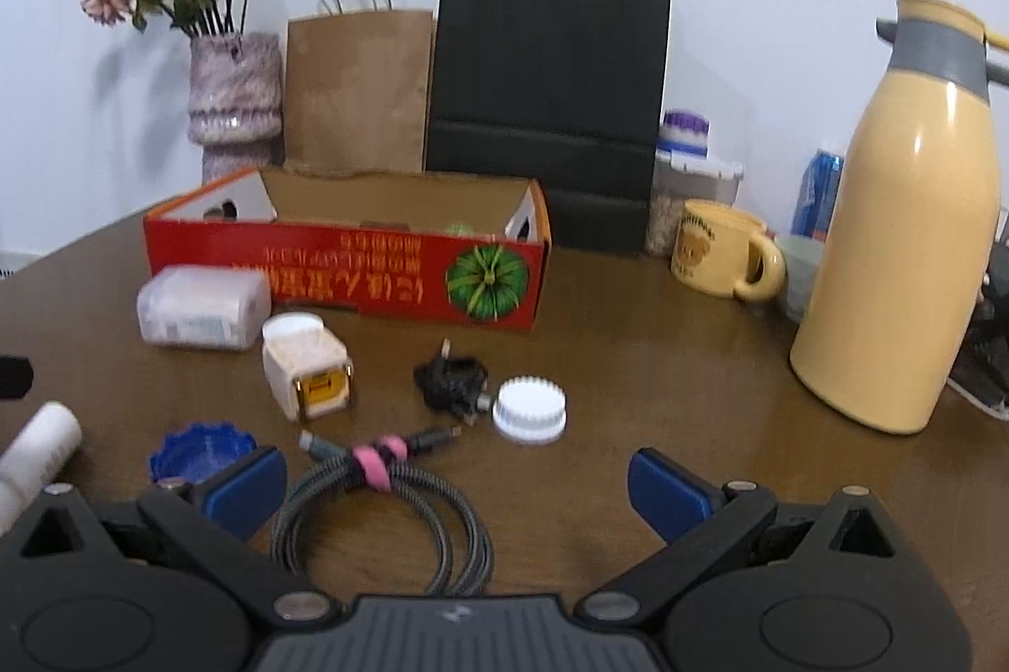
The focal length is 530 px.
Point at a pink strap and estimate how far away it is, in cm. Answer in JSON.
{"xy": [369, 457], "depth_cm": 22.4}
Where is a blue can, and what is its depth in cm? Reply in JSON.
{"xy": [825, 169], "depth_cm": 54.1}
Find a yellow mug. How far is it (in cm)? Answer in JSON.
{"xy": [723, 246], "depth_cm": 47.0}
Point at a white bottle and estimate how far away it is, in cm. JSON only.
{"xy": [47, 441], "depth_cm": 19.8}
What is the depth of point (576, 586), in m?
0.192
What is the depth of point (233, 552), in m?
0.066
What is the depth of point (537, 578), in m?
0.195
